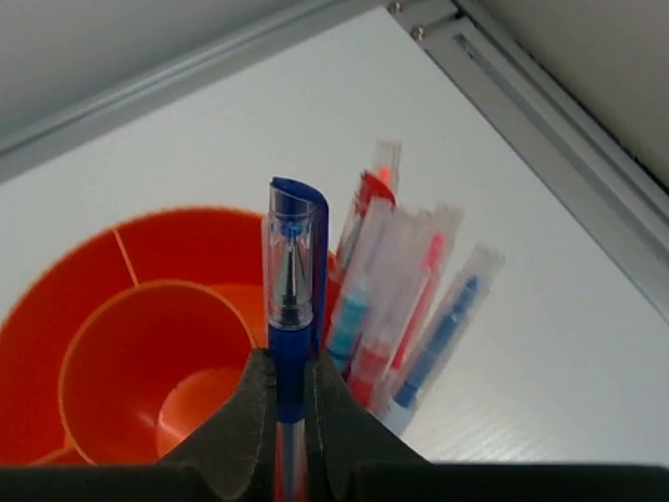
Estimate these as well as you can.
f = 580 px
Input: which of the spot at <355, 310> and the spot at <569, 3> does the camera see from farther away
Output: the spot at <569, 3>
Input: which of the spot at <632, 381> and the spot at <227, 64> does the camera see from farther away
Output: the spot at <227, 64>
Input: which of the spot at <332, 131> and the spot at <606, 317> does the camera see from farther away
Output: the spot at <332, 131>
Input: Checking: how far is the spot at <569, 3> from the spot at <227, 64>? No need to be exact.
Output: 23 centimetres
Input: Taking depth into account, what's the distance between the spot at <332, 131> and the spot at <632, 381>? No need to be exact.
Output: 21 centimetres
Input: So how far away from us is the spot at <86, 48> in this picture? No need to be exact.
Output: 38 centimetres
